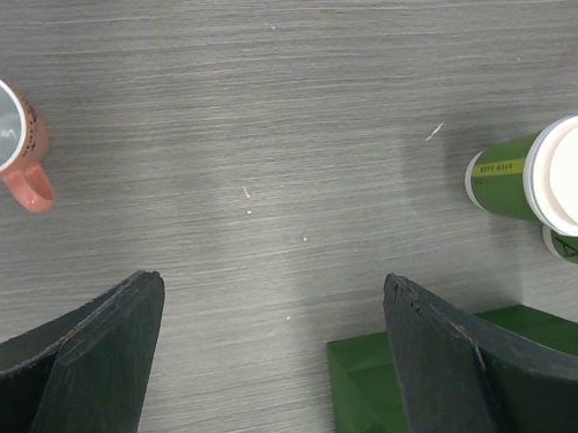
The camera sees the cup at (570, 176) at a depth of 32cm.
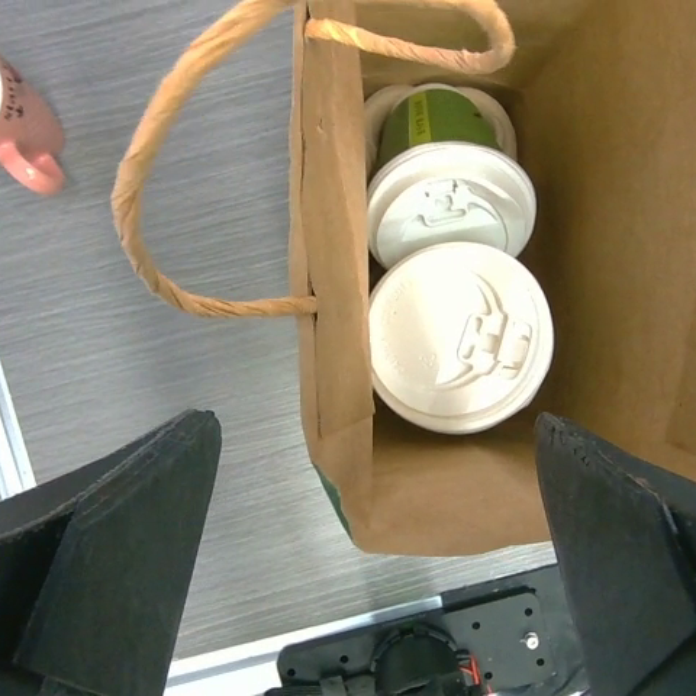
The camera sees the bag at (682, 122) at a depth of 20cm.
